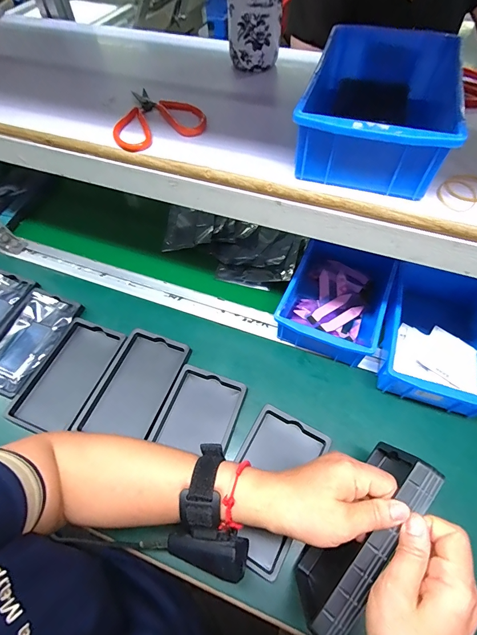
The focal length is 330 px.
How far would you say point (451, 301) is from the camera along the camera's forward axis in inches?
19.41

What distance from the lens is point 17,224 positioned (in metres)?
0.638

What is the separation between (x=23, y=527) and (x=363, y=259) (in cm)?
52.1

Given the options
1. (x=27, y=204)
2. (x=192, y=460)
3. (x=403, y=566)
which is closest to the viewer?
(x=403, y=566)

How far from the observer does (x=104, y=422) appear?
1.389 ft

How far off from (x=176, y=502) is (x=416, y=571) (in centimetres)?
18.8

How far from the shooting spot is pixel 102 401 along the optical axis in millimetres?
444

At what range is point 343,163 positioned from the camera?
295mm

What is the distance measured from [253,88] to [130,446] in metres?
0.458

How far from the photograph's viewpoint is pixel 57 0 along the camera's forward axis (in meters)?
0.539

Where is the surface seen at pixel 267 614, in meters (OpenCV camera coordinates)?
(0.029, 0.303, 0.340)

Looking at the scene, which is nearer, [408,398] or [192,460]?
[192,460]

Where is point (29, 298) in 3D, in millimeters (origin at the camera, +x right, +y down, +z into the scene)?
(-324, -29, 519)

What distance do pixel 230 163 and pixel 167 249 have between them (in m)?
0.237

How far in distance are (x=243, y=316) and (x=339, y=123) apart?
12.04 inches

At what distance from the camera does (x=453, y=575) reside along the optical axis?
0.228 meters

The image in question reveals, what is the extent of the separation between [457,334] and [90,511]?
20.45 inches

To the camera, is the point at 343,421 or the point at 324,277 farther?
the point at 324,277

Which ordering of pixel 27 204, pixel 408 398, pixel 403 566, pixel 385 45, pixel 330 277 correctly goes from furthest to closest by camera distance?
1. pixel 27 204
2. pixel 330 277
3. pixel 408 398
4. pixel 385 45
5. pixel 403 566

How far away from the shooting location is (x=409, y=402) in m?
0.434

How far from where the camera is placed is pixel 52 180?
65.6 cm

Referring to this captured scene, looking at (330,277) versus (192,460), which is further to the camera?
(330,277)

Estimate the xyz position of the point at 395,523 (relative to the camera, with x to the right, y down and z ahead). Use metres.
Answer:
(0.122, 0.161, 0.260)
